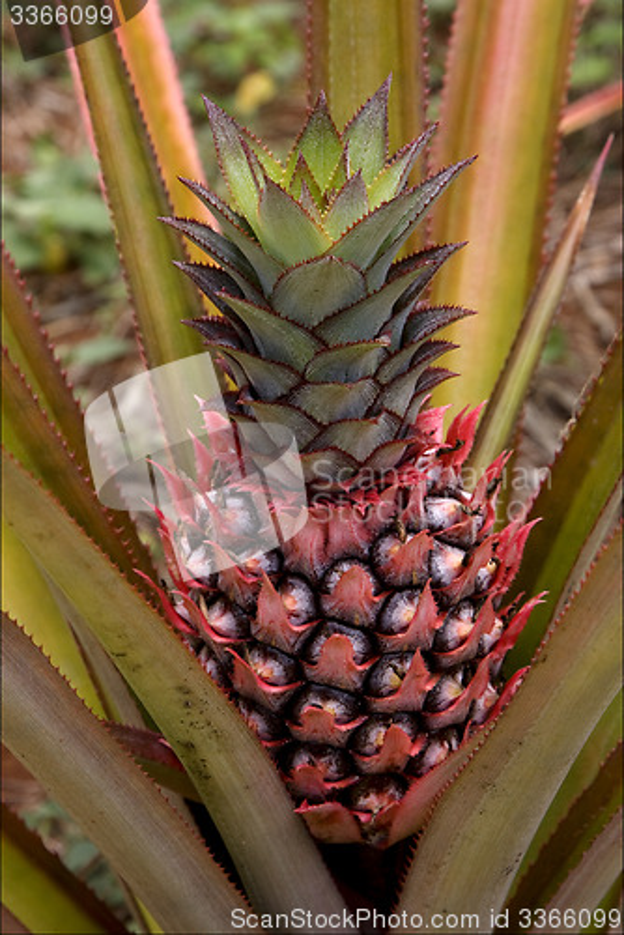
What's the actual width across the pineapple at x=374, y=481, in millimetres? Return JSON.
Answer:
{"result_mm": 96}
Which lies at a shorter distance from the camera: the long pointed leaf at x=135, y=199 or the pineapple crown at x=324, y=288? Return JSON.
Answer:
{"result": "pineapple crown"}
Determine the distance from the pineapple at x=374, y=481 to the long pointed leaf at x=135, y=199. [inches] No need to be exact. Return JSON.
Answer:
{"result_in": 5}
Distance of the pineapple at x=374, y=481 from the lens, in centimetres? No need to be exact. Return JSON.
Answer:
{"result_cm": 43}
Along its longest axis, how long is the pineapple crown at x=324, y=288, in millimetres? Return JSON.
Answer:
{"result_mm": 112}
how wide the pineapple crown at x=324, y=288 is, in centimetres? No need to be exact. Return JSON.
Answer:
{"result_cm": 8}
